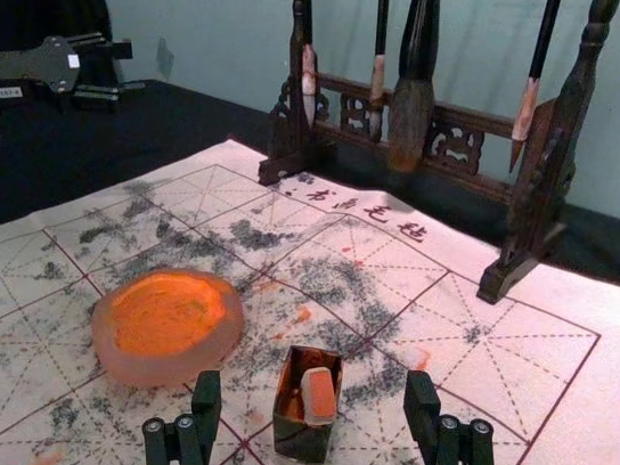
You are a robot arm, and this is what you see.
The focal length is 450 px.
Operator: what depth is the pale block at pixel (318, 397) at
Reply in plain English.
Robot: The range from the camera to the pale block at pixel (318, 397) is 18.1 centimeters.
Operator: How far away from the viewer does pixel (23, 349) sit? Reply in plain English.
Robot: The depth at pixel (23, 349) is 27.5 centimeters.
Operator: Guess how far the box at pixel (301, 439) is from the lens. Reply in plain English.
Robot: The image puts the box at pixel (301, 439) at a depth of 19.7 centimeters.
